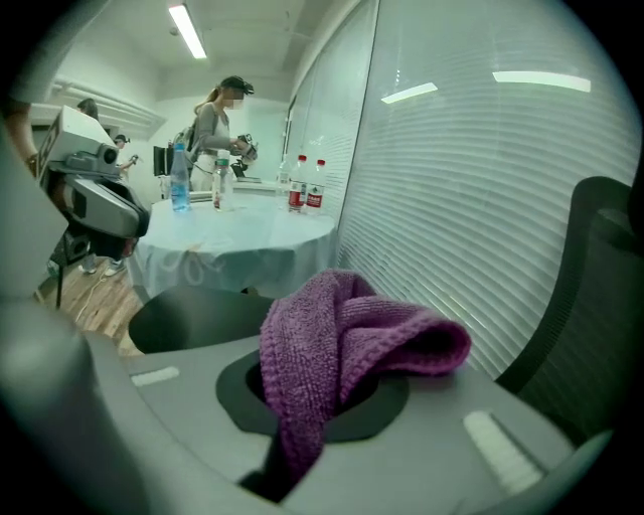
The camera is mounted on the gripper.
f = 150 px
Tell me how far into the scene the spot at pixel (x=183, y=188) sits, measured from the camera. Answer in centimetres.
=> Depth: 38.4 centimetres.
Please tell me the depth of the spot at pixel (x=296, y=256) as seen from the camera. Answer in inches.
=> About 13.5 inches.
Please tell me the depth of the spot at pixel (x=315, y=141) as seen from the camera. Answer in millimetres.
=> Roughly 1073 millimetres.
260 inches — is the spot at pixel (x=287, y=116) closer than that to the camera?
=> yes
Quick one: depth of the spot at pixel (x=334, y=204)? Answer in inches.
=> Roughly 30.8 inches from the viewpoint.
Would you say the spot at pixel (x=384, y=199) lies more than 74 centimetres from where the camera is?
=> no
